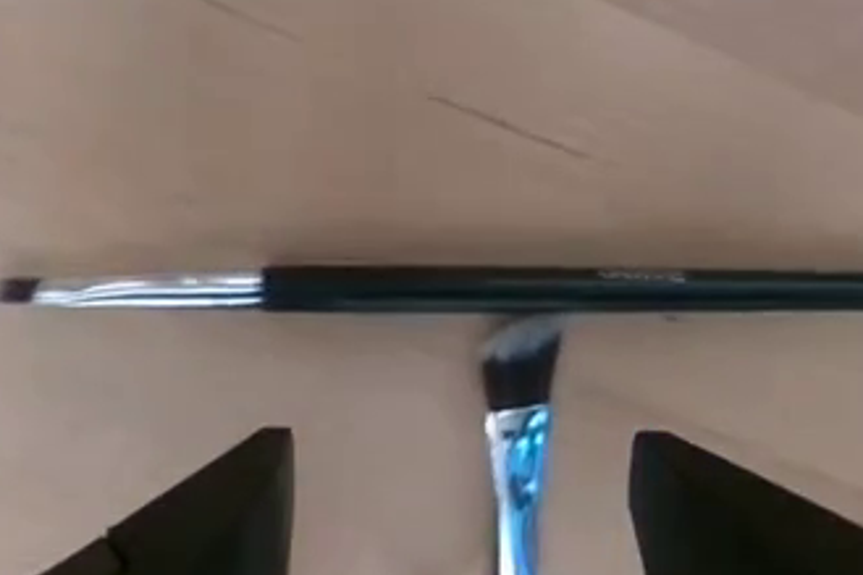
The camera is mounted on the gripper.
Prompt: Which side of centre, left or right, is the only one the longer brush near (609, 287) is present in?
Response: right

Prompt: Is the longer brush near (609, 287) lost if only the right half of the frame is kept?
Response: no

